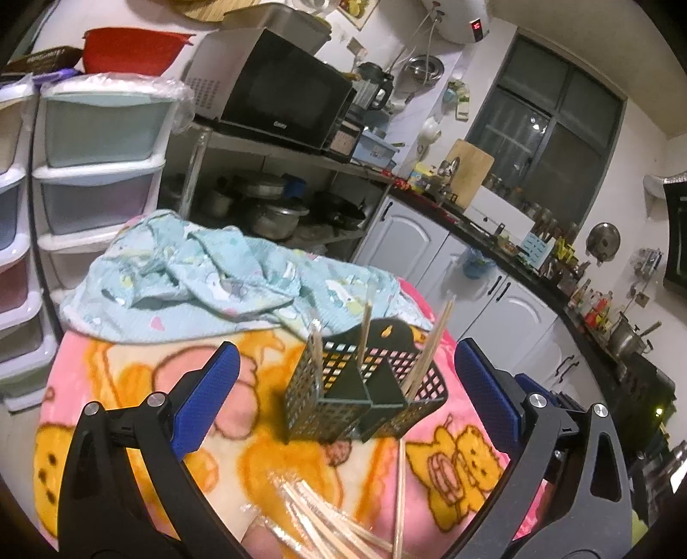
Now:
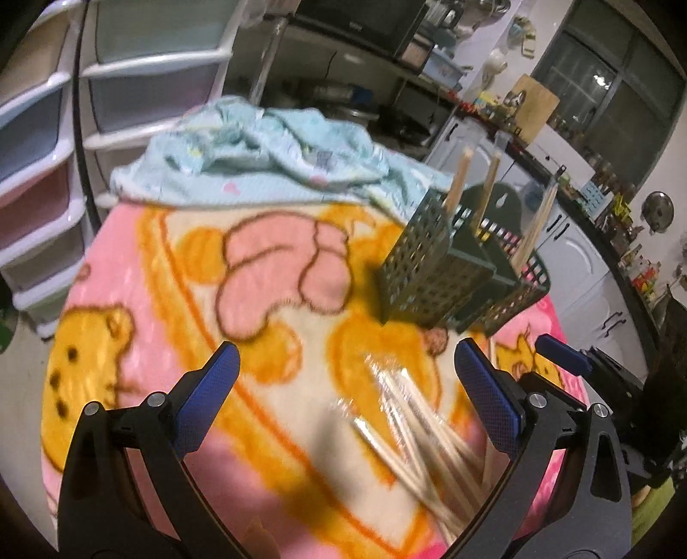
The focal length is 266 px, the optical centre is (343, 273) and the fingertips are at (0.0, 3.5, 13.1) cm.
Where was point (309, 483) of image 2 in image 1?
out of view
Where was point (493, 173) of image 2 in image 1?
[367, 315]
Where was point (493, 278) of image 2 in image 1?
[375, 407]
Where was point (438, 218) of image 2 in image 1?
[312, 370]
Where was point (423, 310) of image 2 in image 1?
[319, 432]
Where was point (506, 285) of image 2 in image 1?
[394, 408]
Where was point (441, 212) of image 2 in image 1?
[313, 364]
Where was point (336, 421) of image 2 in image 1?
[248, 520]
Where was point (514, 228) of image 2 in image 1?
[408, 348]
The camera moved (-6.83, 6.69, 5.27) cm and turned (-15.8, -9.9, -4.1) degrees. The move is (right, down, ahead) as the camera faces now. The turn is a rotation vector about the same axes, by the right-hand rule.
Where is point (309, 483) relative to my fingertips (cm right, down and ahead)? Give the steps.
Same point in image 1: out of view, so can't triangulate
Depth ~ 14.3 cm
Right of the camera ~ -2.4 cm
Down from the camera ~ 14.8 cm
From the fingertips = (right, down, depth) - fingertips = (-2.4, 14.8, 14.3) - (0.0, 3.5, 13.1) = (-2.4, 11.3, 1.2) cm
Is that point where the fingertips would close? no
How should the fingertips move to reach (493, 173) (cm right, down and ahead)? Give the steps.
Same point in image 1: (367, 315)
Lens distortion: too large to triangulate
Depth ~ 19.9 cm
Right of the camera ~ 13.5 cm
Down from the camera ~ -9.0 cm
From the fingertips = (right, down, depth) - fingertips = (13.5, -9.0, 19.9) - (0.0, 3.5, 13.1) = (13.5, -12.5, 6.8) cm
Is that point where the fingertips would close? no
